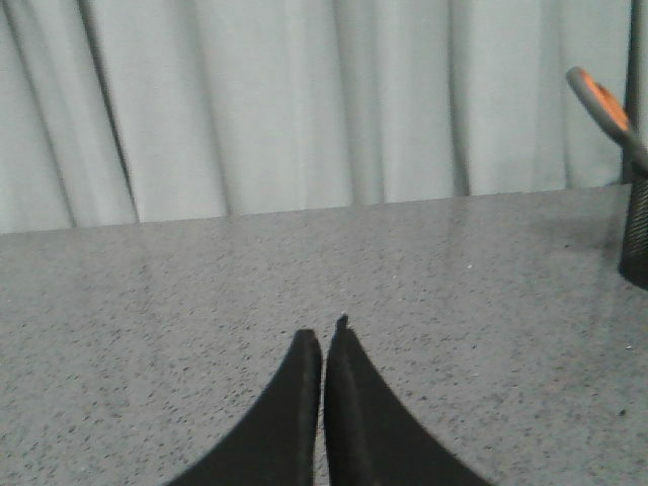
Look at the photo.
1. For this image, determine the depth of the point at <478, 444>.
I'd say 10.3 inches.
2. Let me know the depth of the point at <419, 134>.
Around 24.0 inches.
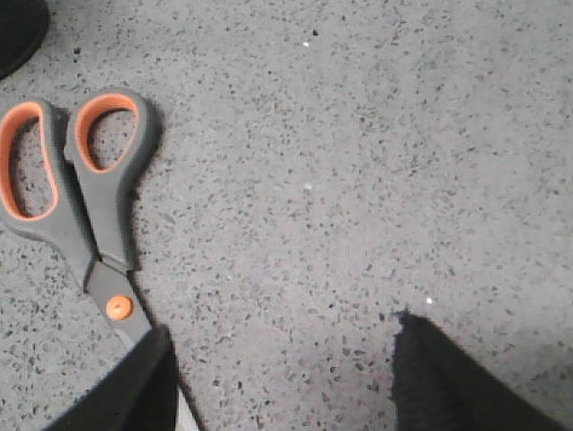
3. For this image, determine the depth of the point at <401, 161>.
I'd say 10.1 inches.
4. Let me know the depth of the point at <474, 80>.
Around 10.8 inches.
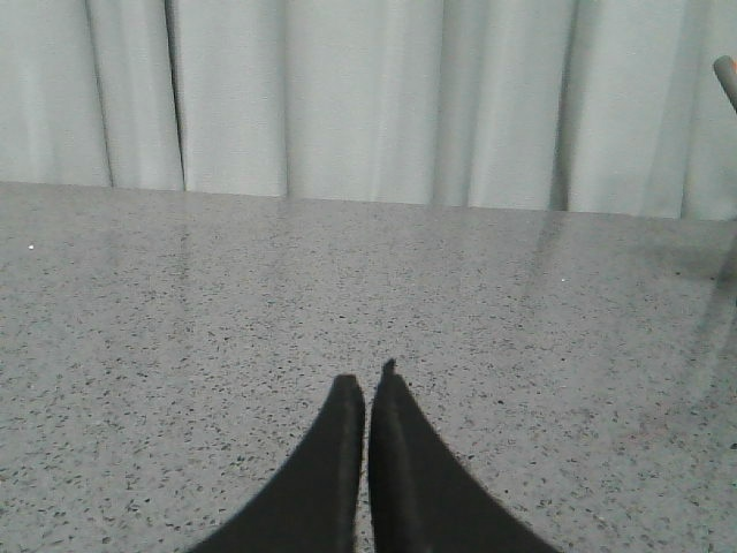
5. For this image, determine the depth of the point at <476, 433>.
I'd say 10.3 inches.
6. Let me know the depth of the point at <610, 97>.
Around 23.5 inches.
